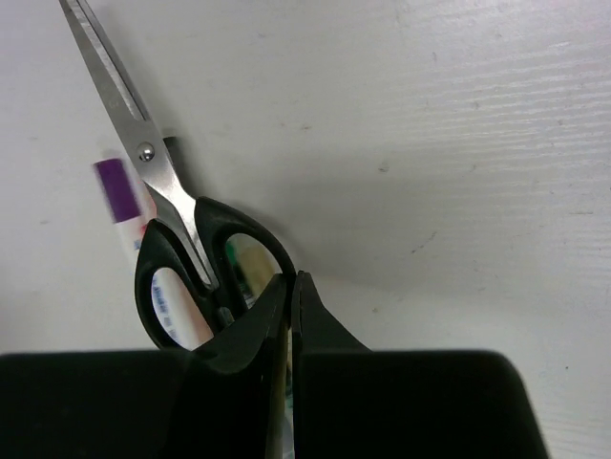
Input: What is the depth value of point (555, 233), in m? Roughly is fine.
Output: About 0.14 m from the camera.
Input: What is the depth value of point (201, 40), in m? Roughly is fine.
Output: About 0.15 m from the camera.
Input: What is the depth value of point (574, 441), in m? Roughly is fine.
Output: About 0.16 m from the camera.
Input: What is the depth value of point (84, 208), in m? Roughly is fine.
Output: About 0.20 m from the camera.
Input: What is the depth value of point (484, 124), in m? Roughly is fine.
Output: About 0.13 m from the camera.
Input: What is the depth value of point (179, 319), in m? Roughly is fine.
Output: About 0.19 m from the camera.
